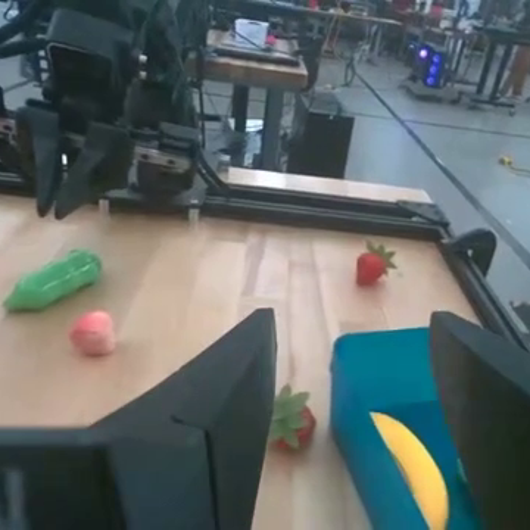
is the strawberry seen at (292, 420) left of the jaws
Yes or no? yes
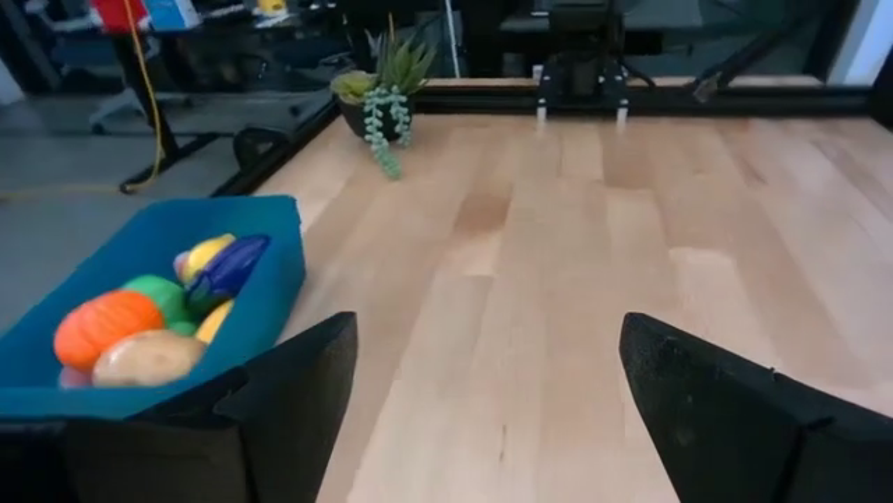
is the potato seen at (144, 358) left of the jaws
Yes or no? yes
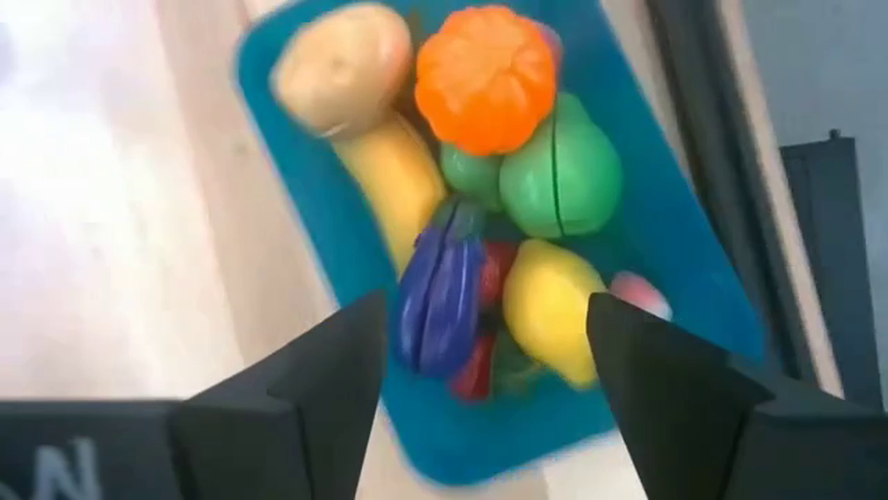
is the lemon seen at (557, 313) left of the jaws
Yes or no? no
